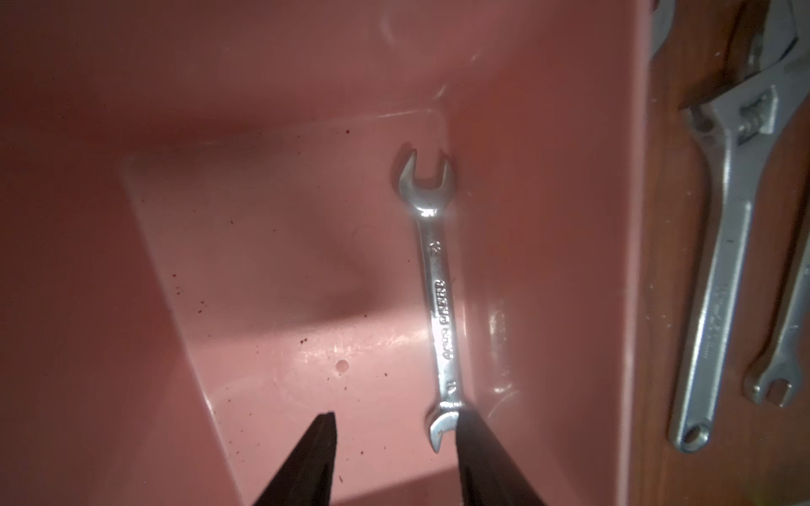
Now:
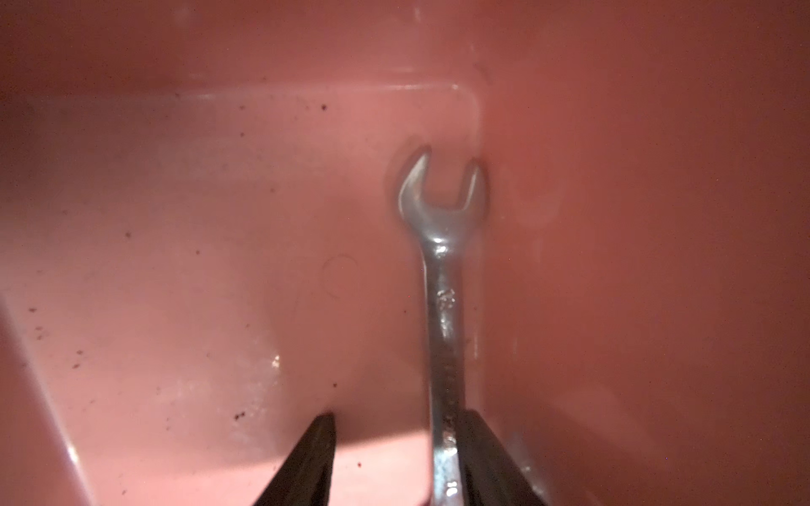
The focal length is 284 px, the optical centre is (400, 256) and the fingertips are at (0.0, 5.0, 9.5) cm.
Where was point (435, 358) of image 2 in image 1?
[431, 291]
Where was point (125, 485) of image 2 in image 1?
[229, 395]
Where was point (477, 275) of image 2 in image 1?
[454, 232]
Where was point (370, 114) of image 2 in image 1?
[376, 134]
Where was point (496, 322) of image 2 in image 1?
[468, 260]
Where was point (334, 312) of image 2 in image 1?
[362, 264]
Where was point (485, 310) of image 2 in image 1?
[461, 254]
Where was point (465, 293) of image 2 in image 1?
[447, 245]
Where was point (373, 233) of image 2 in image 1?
[384, 209]
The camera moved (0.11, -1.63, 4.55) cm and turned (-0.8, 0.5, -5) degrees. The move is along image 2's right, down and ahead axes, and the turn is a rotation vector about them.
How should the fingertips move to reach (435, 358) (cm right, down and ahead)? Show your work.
Match in image 1: (431, 291)
Lens distortion: small
With the camera's turn undone = (431, 291) rotated by (0.8, -0.5, 5) degrees = (425, 289)
Disparity in y = 289 − 358 = -69 px
Pixels from centre = 289 − 256 = 33 px
Depth = (focal length × move down − pixels from centre × move ahead) / disparity = (284 × (-1.63) − 33 × 4.55) / (-69) = (-462.92 − 150.15) / (-69) = -613.07 / (-69) = 8.9 cm
Right of the camera ≈ 1.1 cm
Down from the camera ≈ 3.0 cm
Offset = (right, down, depth) − fingertips = (1.1, 3.0, 8.9) − (0.0, 5.0, 9.5) = (1.1, -2.0, -0.6) cm
Between the fingers? no
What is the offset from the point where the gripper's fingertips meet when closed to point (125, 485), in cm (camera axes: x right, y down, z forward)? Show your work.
Match in image 1: (229, 395)
Lens distortion: small
With the camera's turn undone = (229, 395) rotated by (0.8, -0.5, 5) degrees = (215, 375)
Disparity in y = 375 − 485 = -110 px
Pixels from centre = 375 − 256 = 119 px
Depth = (focal length × move down − pixels from centre × move ahead) / disparity = (284 × (-1.63) − 119 × 4.55) / (-110) = (-462.92 − 541.45) / (-110) = -1004.37 / (-110) = 9.1 cm
Right of the camera ≈ -8.9 cm
Down from the camera ≈ 6.9 cm
Offset = (right, down, depth) − fingertips = (-8.9, 6.9, 9.1) − (0.0, 5.0, 9.5) = (-8.9, 1.9, -0.4) cm
Between the fingers? no
